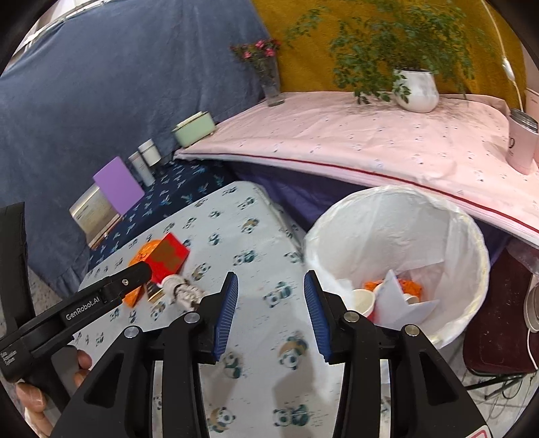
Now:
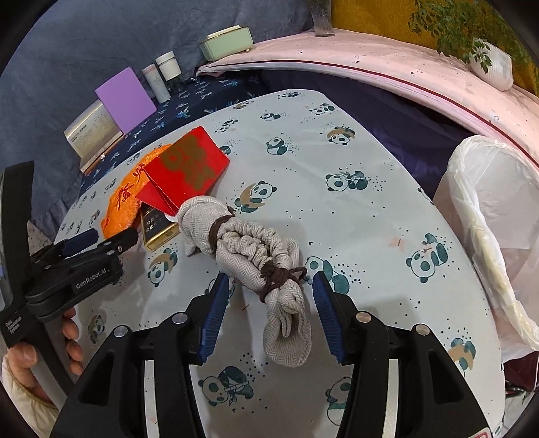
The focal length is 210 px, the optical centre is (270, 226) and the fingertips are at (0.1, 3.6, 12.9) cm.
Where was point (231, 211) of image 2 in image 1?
[186, 281]
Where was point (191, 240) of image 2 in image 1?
[170, 296]
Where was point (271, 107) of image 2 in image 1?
[216, 205]
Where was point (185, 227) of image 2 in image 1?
[166, 290]
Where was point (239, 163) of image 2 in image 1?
[194, 252]
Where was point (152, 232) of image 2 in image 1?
[151, 293]
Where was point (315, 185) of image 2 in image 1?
[227, 263]
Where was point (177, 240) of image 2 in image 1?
[164, 297]
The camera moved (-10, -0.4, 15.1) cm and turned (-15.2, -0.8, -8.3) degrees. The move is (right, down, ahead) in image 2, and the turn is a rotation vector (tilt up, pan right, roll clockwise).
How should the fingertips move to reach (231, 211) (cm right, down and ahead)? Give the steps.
Match in image 1: (186, 281)
Lens distortion: too large to triangulate
Depth by eye ~ 14.7 cm
Right of the camera = (x - centre x) * depth / focal length = (231 - 270) * 14.7 / 210 = -2.7 cm
Down from the camera = (y - centre y) * depth / focal length = (211 - 226) * 14.7 / 210 = -1.1 cm
From the fingertips = (right, down, depth) - fingertips = (-2.7, -1.1, 14.7) - (0.1, 3.6, 12.9) = (-2.8, -4.7, 1.8) cm
Would the fingertips close on that exact spot? no
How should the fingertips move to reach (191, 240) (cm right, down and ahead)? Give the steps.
Match in image 1: (170, 296)
Lens distortion: too large to triangulate
Depth by eye ~ 14.5 cm
Right of the camera ~ -5.8 cm
Down from the camera ~ 1.0 cm
From the fingertips = (right, down, depth) - fingertips = (-5.8, 1.0, 14.5) - (0.1, 3.6, 12.9) = (-5.9, -2.6, 1.6) cm
Would the fingertips close on that exact spot? no
